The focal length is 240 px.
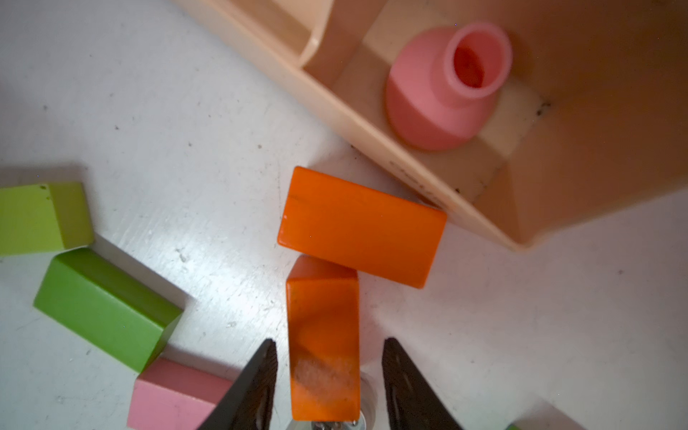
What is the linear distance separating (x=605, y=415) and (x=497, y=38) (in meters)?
0.193

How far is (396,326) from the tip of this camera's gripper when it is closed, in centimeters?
4.8

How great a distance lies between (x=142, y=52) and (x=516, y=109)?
0.565ft

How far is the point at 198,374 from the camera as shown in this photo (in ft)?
0.431

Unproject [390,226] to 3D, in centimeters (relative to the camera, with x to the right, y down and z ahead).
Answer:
(2.2, 0.4, 9.3)

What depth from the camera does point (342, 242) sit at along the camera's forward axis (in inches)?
3.72

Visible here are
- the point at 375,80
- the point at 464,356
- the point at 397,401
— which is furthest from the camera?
the point at 464,356

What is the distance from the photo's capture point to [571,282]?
0.124m

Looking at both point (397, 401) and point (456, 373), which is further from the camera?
point (456, 373)

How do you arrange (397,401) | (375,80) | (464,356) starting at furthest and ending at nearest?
(464,356), (375,80), (397,401)

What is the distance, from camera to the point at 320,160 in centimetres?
11.7

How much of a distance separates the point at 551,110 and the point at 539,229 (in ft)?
0.205

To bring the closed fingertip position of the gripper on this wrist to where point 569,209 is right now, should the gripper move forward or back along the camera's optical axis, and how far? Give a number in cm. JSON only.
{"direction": "back", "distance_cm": 2.9}

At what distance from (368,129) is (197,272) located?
0.112m

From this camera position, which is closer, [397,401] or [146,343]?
[397,401]

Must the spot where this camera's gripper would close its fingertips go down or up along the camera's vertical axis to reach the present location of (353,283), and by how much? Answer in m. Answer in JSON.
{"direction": "up", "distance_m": 0.026}

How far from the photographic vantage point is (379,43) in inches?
4.08

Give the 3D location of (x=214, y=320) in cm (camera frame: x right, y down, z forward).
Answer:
(-6.4, 5.4, 13.1)

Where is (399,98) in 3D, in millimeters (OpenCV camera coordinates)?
(25, -42, 92)

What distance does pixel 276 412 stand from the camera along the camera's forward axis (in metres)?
0.137

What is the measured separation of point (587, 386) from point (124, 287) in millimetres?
249

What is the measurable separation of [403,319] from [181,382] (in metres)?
0.120

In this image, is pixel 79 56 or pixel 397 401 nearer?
pixel 397 401

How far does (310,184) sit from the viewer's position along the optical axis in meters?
0.092

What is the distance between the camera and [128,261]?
5.00 inches

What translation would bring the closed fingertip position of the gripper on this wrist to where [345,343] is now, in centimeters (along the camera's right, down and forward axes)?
(0.4, -0.3, 0.0)

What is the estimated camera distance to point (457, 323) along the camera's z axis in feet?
0.421
